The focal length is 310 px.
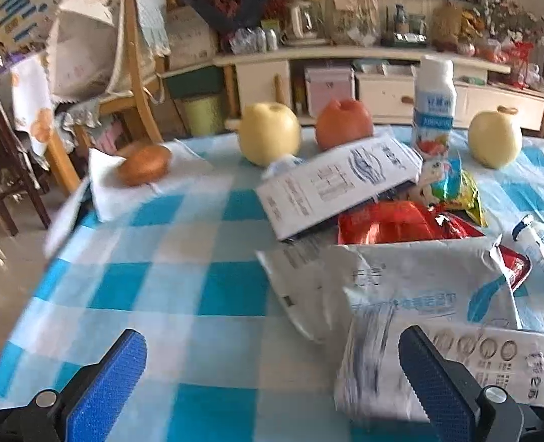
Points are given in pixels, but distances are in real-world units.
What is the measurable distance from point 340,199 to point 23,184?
1.48 m

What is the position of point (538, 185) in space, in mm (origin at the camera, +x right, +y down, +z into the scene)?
(386, -61, 326)

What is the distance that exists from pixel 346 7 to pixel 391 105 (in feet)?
1.64

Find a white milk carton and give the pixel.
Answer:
[485, 374]

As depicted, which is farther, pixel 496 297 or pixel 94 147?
pixel 94 147

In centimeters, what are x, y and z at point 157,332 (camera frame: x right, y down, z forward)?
(-9.5, 9.0, 23.1)

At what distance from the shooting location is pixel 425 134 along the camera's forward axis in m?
0.33

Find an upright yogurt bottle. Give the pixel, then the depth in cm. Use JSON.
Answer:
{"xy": [434, 112], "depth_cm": 31.1}

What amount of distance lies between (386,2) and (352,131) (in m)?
1.40

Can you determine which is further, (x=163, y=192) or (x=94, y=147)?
(x=94, y=147)

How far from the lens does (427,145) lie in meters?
0.34

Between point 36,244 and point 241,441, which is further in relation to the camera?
point 36,244

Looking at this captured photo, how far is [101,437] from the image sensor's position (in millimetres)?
62

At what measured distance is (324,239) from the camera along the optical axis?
0.26 m

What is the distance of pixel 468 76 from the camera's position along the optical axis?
3.842 feet

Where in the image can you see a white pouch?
(419, 283)

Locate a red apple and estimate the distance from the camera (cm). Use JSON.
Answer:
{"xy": [344, 117], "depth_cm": 37.0}

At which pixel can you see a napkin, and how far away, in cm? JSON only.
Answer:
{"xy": [114, 198], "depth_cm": 39.3}

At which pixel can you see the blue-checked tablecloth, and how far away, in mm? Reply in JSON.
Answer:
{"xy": [218, 283], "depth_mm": 266}

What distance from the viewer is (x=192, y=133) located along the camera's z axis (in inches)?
62.13

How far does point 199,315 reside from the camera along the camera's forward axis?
242 millimetres

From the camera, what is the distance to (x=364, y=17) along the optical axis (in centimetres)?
111.4

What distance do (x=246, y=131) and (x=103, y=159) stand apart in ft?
0.76
